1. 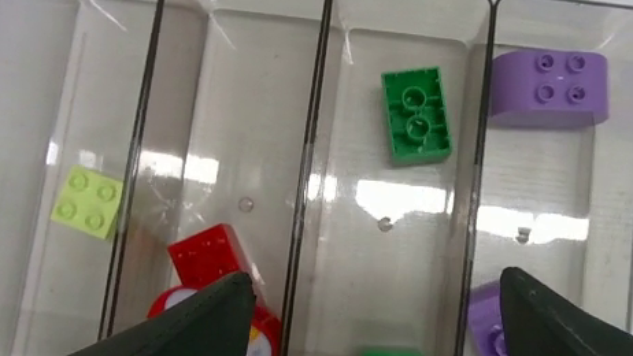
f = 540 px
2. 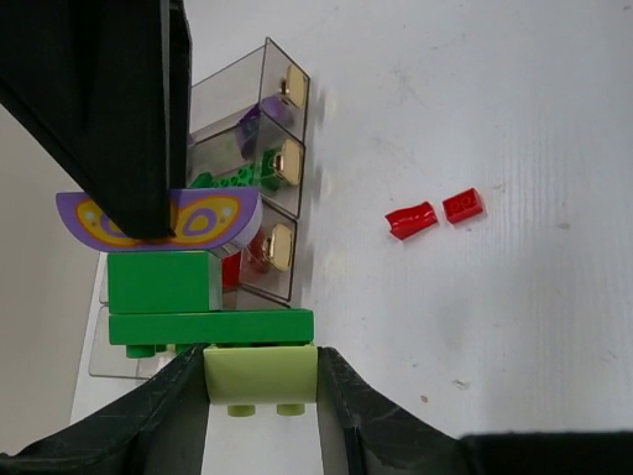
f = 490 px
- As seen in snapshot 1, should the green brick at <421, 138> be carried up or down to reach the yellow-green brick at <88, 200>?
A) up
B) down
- B) down
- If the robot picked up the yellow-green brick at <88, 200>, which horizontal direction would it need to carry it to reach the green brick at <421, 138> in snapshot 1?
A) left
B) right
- B) right
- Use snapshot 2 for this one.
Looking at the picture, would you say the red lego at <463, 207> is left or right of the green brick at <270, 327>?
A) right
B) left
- A) right
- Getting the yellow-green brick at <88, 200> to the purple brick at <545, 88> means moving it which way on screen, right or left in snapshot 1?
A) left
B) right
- B) right
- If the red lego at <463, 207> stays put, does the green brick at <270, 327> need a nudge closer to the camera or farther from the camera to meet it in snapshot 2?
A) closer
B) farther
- B) farther
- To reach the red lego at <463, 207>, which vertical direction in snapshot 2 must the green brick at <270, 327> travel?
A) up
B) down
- A) up
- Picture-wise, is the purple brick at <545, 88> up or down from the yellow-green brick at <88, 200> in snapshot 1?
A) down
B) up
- B) up
